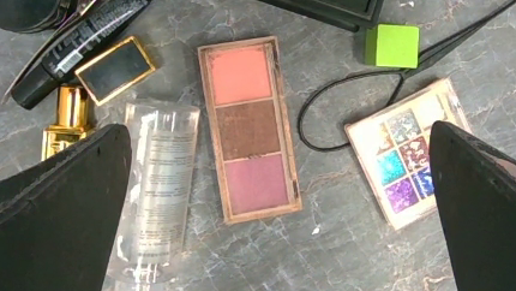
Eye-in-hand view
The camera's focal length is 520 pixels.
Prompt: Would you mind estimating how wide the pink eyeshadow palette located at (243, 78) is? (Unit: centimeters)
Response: 4.5

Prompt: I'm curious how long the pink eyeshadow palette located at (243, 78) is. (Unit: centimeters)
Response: 10.6

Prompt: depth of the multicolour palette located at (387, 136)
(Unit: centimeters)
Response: 31.8

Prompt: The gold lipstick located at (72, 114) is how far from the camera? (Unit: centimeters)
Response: 28.4

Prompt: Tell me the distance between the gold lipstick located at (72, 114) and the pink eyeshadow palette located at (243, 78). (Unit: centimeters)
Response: 9.7

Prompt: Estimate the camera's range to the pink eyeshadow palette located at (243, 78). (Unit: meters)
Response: 0.307

